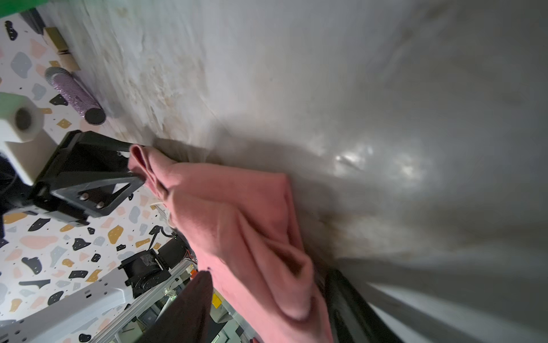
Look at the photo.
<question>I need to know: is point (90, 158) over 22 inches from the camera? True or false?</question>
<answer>false</answer>
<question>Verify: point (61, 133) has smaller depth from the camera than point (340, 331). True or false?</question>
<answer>false</answer>
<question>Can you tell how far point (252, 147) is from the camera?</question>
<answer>around 3.6 inches</answer>
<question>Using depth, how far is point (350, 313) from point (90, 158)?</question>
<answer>around 11.9 inches</answer>
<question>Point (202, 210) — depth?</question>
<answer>around 3.8 inches</answer>
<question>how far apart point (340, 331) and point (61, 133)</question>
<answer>around 33.7 inches</answer>
